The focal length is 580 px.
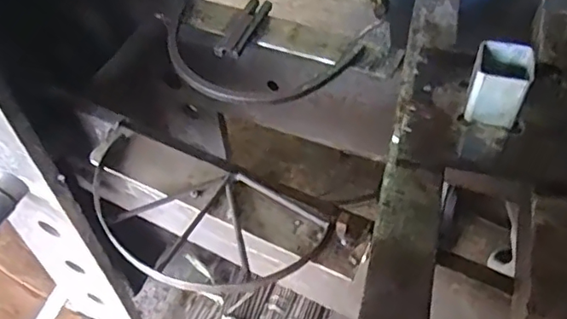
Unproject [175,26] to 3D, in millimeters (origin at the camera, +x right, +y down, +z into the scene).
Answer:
(-128, -157, 685)

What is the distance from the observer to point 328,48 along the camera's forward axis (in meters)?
0.647

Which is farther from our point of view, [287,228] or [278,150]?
[278,150]

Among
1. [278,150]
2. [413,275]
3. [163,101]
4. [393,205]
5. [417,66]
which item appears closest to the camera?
[413,275]

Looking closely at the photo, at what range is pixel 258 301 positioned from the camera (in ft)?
3.375

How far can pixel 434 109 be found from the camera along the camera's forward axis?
514 mm

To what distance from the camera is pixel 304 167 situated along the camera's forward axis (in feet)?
5.547

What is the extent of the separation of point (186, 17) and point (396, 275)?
1.350 ft

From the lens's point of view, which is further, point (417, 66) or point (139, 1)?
point (139, 1)

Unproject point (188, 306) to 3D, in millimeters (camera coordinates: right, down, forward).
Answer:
(-169, 264, 1037)

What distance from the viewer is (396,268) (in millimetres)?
423

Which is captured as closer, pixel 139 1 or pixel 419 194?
pixel 419 194

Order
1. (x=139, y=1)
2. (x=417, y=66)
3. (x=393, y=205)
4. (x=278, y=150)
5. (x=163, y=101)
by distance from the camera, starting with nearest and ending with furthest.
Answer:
(x=393, y=205), (x=417, y=66), (x=139, y=1), (x=163, y=101), (x=278, y=150)

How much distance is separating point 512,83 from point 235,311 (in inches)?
27.41

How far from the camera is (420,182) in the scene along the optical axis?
46.5 cm

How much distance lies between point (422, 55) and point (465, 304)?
0.233 metres

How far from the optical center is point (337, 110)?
741mm

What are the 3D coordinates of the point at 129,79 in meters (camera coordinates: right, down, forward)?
(-0.207, -0.107, 0.780)

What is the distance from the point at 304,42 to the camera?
65.7 centimetres

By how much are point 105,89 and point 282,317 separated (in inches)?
20.22

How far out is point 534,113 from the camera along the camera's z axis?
20.53 inches

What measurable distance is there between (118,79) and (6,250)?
0.507 meters

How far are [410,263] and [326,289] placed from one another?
0.793ft
